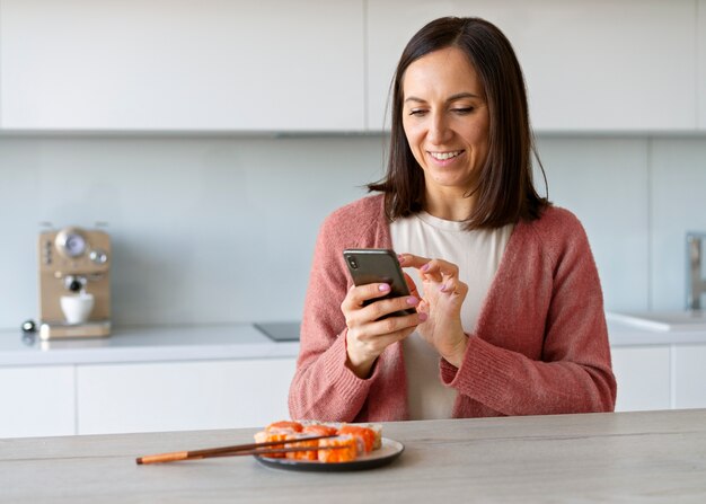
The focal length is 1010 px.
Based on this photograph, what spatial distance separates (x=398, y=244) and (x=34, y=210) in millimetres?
1658

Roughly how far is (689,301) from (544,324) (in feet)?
5.98

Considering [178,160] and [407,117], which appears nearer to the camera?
[407,117]

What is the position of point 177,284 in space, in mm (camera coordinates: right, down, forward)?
(-536, 100, 3092)

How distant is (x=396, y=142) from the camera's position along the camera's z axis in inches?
68.1

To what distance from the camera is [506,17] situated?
2.88 metres

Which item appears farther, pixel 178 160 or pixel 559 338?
pixel 178 160

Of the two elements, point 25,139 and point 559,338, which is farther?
point 25,139

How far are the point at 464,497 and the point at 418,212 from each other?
0.76 metres

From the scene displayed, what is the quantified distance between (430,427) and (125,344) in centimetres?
141

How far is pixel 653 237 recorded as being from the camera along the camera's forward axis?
3359 millimetres

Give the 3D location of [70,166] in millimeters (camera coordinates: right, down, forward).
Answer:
(-843, -256, 3018)

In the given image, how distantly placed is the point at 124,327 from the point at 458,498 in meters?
2.13

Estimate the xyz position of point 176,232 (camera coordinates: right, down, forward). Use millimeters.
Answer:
(-538, -58, 3084)

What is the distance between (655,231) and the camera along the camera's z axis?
3.36 meters

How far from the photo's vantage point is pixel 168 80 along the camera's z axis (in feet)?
8.91

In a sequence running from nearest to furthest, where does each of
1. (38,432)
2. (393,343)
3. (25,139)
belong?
(393,343)
(38,432)
(25,139)

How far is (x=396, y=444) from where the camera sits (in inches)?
48.7

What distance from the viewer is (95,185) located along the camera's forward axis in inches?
119

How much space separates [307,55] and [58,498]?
1897mm

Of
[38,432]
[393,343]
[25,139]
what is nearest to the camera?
[393,343]

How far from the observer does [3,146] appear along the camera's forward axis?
2986 millimetres

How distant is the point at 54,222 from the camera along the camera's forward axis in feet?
9.87
